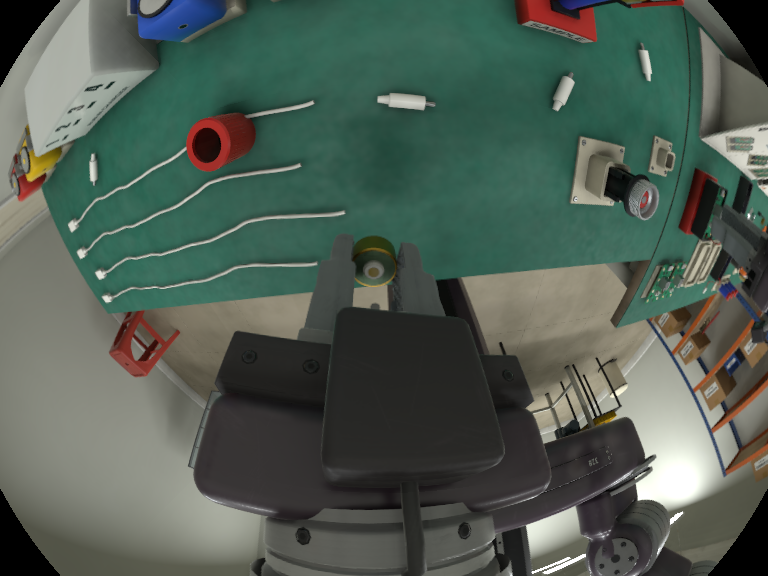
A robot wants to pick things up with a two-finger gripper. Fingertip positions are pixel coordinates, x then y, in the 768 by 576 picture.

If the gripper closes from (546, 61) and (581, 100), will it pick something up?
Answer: Yes

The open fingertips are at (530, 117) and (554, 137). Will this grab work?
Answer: No

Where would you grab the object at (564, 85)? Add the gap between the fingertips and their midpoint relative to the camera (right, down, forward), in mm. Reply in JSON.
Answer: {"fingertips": [[547, 80], [571, 99]], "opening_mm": 33, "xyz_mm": [161, -180, 150]}

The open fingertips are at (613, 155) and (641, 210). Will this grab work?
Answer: Yes

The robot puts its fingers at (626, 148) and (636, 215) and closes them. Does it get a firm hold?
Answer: Yes

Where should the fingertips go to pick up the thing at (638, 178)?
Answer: [[615, 217], [637, 159]]

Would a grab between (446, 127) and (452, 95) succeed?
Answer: No

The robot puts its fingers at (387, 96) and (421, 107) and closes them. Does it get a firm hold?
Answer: No

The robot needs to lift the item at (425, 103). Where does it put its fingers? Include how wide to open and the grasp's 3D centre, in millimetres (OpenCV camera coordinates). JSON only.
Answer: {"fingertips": [[405, 120], [407, 83]], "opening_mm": 33, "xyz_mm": [18, -150, 172]}

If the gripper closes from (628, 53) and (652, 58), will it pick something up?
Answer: Yes

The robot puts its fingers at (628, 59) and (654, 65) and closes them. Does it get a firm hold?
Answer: Yes

